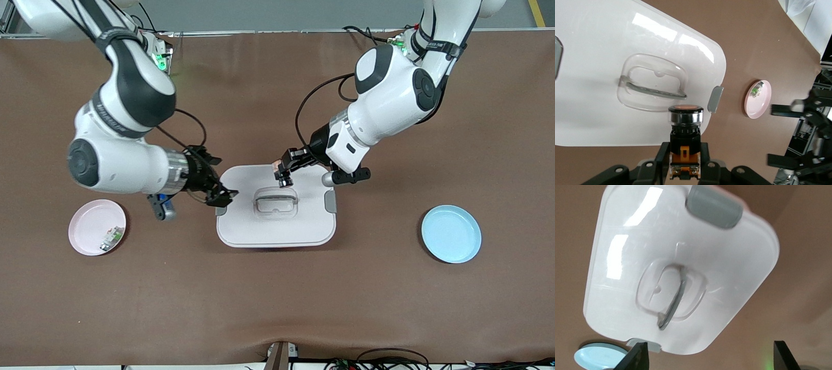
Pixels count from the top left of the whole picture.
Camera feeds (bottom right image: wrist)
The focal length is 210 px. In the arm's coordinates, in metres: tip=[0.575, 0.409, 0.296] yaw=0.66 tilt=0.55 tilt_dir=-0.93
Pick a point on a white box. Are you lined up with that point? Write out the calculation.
White box: pixel (712, 250)
Spot straight below the gripper: (715, 245)
Error right in the picture ~ -0.004 m
Error up in the picture ~ -0.008 m
Picture right, in the arm's axes = (cos(yaw), sin(yaw)) = (cos(0.66), sin(0.66)) = (0.790, 0.613)
Picture up, in the arm's axes = (-sin(yaw), cos(yaw)) = (-0.613, 0.790)
Move = error right * picture right + error up * picture up = -0.004 * (0.790, 0.613) + (-0.008) * (-0.613, 0.790) = (0.002, -0.009) m
Target = tip + move = (0.575, 0.409) + (0.002, -0.009) = (0.577, 0.400) m
Distance to move = sqrt(0.002**2 + (-0.009)**2) = 0.009 m
Lined up (within 0.02 m)? 0.009 < 0.02, so yes
